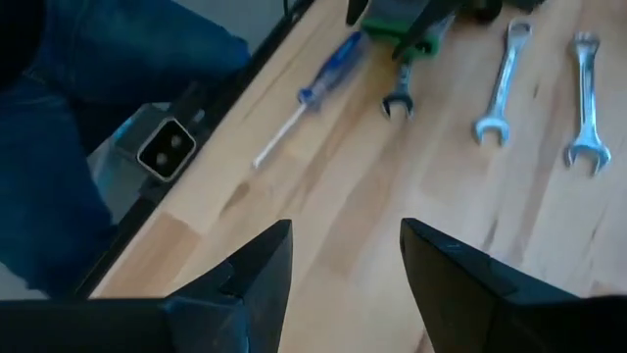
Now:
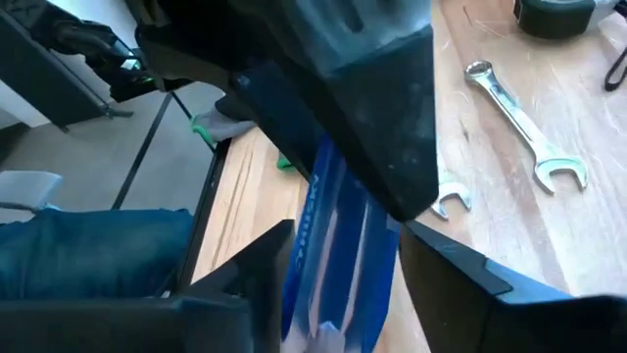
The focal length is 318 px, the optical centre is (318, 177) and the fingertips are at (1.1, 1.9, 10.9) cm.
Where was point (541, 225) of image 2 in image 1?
[545, 182]
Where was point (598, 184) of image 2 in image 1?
[606, 177]
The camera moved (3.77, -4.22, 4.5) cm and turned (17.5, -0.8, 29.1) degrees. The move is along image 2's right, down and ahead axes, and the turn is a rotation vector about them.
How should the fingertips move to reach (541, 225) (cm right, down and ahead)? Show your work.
Match in image 1: (545, 182)
Lens distortion: small
Corrected for the turn = (545, 182) rotated by (-17.5, 0.8, -29.1) degrees = (548, 162)
Shift in y = 162 − 225 = -63 px
Pixels from centre = 162 − 177 = -15 px
Depth = (focal length × move down − pixels from centre × move ahead) / shift = (318 × (-4.22) − (-15) × 4.5) / (-63) = (-1341.96 − (-67.5)) / (-63) = -1274.46 / (-63) = 20.2 cm
Right of the camera = (x − centre x) × depth / focal length = (541 − 318) × 20.2 / 318 = 14.2 cm
Down from the camera = (y − centre y) × depth / focal length = (225 − 177) × 20.2 / 318 = 3.0 cm
From the fingertips = (right, down, depth) − fingertips = (14.2, 3.0, 20.2) − (1.1, 1.9, 10.9) = (13.1, 1.1, 9.3) cm
If I closed now, would that point be between the fingertips? no
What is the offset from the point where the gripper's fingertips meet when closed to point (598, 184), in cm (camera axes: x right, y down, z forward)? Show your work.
Match in image 1: (606, 177)
Lens distortion: small
Corrected for the turn = (606, 177) rotated by (-17.5, 0.8, -29.1) degrees = (595, 130)
Shift in y = 130 − 184 = -54 px
Pixels from centre = 130 − 177 = -47 px
Depth = (focal length × move down − pixels from centre × move ahead) / shift = (318 × (-4.22) − (-47) × 4.5) / (-54) = (-1341.96 − (-211.5)) / (-54) = -1130.46 / (-54) = 20.9 cm
Right of the camera ≈ 18.6 cm
Down from the camera ≈ 0.5 cm
From the fingertips = (right, down, depth) − fingertips = (18.6, 0.5, 20.9) − (1.1, 1.9, 10.9) = (17.5, -1.4, 10.0) cm
If I closed now, would that point be between the fingertips? no
